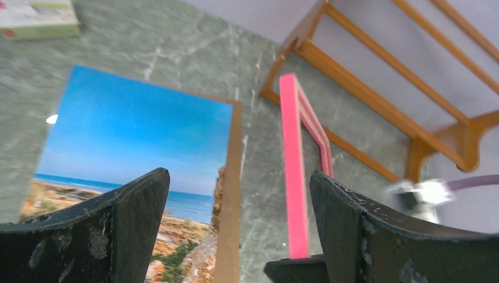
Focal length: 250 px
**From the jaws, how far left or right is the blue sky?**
20.4 cm left.

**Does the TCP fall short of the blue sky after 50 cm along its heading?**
No.

